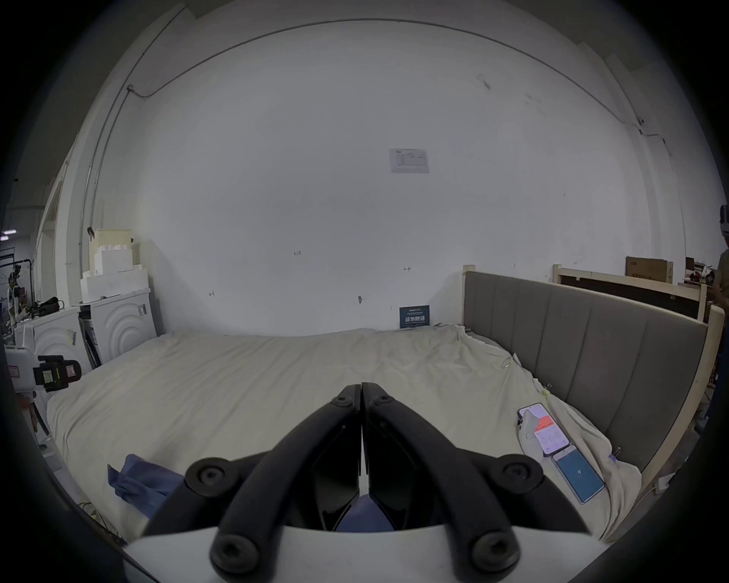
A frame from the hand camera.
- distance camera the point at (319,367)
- Around 0.779 metres
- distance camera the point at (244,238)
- Around 1.159 metres
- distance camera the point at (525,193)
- Around 1.114 metres
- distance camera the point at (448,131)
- Around 1.058 metres
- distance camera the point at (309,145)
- Around 1.075 metres
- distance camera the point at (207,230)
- Around 1.145 metres
